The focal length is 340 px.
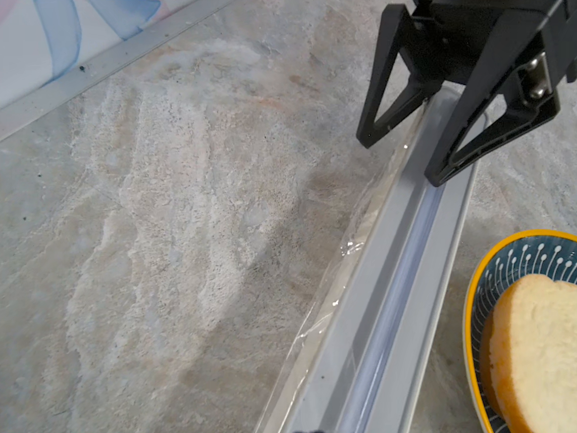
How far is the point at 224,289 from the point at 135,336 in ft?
0.177

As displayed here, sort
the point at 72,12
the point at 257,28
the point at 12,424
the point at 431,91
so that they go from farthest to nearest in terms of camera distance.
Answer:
the point at 257,28, the point at 72,12, the point at 431,91, the point at 12,424

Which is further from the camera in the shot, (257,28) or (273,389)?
(257,28)

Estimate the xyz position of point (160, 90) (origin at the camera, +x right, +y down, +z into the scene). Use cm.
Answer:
(-10.0, -9.1, 28.6)

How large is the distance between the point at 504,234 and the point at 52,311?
332 mm

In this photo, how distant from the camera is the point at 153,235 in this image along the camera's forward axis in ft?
0.723

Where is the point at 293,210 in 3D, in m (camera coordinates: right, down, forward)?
(0.004, -0.003, 0.252)

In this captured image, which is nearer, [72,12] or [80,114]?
[80,114]

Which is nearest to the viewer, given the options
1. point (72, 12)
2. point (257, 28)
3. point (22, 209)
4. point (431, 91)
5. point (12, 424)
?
point (12, 424)

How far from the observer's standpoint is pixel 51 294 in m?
0.191

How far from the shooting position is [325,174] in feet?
0.907

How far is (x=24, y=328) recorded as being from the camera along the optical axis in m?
0.180

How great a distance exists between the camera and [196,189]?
0.244m

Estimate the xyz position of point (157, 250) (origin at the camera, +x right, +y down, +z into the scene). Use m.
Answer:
(-0.081, 0.021, 0.215)

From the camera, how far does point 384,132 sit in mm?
239

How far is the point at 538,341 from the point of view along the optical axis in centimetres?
18.4

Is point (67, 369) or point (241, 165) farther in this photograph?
point (241, 165)

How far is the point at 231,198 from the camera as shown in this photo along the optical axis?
0.247 metres

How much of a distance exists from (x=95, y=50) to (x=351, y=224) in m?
0.256

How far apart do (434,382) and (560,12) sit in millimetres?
195

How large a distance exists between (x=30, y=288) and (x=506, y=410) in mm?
269

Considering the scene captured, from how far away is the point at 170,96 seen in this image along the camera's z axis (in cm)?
28.5

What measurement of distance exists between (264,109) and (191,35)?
0.330ft
